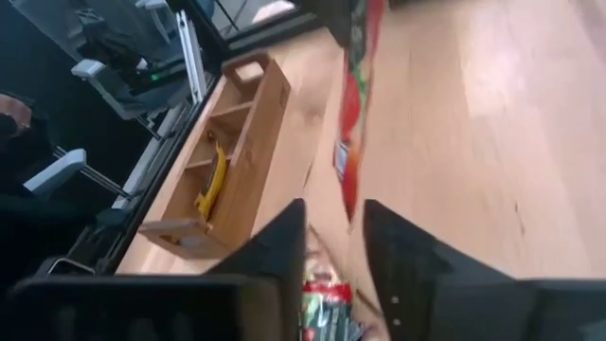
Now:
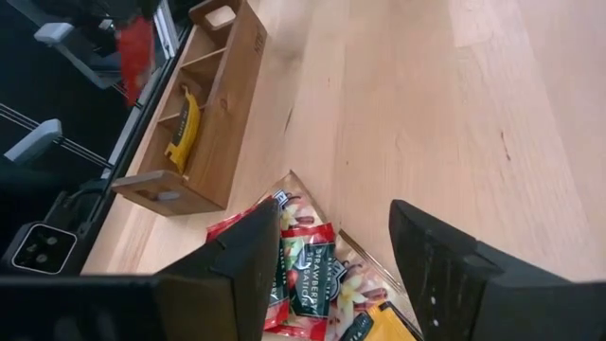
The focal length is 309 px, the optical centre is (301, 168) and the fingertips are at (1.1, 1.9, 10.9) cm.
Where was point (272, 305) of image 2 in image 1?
out of view
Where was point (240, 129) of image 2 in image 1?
[262, 179]
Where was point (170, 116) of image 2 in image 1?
[198, 163]
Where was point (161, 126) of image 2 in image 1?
[188, 173]
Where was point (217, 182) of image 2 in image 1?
[237, 231]
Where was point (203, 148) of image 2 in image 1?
[227, 198]
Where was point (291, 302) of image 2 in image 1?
out of view
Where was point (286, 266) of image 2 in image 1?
[303, 324]
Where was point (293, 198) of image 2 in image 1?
[311, 253]
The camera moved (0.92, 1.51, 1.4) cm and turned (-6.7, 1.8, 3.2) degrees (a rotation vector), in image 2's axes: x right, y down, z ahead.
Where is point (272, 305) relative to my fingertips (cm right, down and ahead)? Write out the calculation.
Match in image 1: out of view, so can't triangulate
Depth by eye ≈ 19.0 cm
Right of the camera = (x − centre x) × depth ÷ focal length = (272 − 301) × 19.0 ÷ 309 = -1.8 cm
Down from the camera = (y − centre y) × depth ÷ focal length = (305 − 168) × 19.0 ÷ 309 = 8.4 cm
From the fingertips = (right, down, depth) − fingertips = (-1.8, 8.4, 19.0) − (1.1, 1.9, 10.9) = (-2.9, 6.5, 8.1) cm
Is that point where the fingertips would close? no
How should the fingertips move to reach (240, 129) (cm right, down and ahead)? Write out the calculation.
Match in image 1: (262, 179)
Lens distortion: small
With the camera's turn undone = (262, 179) rotated by (6.7, -1.8, -3.2) degrees = (252, 145)
Shift in y = 145 − 129 = 16 px
Pixels from centre = 145 − 168 = -23 px
Depth = (focal length × move down − pixels from centre × move ahead) ÷ shift = (309 × 1.51 − (-23) × 1.4) ÷ 16 = (466.59 − (-32.2)) ÷ 16 = 498.79 ÷ 16 = 31.2 cm
Right of the camera = (x − centre x) × depth ÷ focal length = (240 − 301) × 31.2 ÷ 309 = -6.2 cm
Down from the camera = (y − centre y) × depth ÷ focal length = (129 − 168) × 31.2 ÷ 309 = -3.9 cm
From the fingertips = (right, down, depth) − fingertips = (-6.2, -3.9, 31.2) − (1.1, 1.9, 10.9) = (-7.3, -5.8, 20.3) cm
Is that point where the fingertips would close? no
